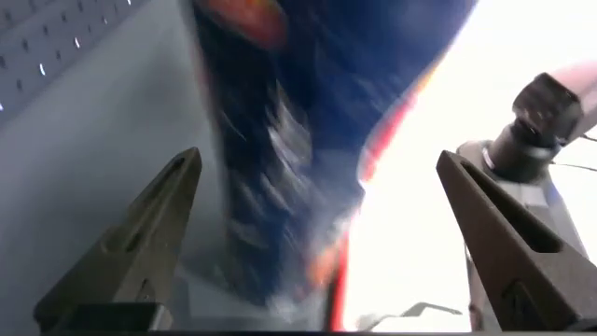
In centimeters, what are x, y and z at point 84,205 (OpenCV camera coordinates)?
(-14.7, 2.2, 21.3)

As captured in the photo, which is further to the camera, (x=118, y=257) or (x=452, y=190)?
(x=452, y=190)

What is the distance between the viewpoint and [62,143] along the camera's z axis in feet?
0.807

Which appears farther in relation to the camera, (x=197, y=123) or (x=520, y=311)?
(x=197, y=123)

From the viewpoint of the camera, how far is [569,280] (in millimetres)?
72

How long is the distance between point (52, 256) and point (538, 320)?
0.799 feet

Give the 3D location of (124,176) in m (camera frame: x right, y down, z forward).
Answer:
(-0.129, 0.002, 0.231)

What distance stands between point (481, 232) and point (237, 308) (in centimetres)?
14.2

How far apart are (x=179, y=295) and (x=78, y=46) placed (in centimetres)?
28.6

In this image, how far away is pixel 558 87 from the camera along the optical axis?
0.373 m

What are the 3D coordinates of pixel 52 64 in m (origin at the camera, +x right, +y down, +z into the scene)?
(-0.229, -0.104, 0.290)

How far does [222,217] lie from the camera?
218mm

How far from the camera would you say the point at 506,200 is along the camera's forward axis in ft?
0.314

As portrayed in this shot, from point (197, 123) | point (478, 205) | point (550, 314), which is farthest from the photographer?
point (197, 123)

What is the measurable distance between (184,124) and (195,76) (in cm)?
7.0

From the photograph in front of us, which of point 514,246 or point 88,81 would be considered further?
point 88,81

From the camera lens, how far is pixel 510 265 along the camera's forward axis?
0.084m

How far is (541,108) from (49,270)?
0.526 metres

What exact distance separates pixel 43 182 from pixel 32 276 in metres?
0.071

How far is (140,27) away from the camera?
0.359m

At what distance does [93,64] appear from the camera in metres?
0.311

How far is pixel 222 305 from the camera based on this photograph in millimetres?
184

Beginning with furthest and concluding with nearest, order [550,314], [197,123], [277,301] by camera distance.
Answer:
[197,123] → [277,301] → [550,314]
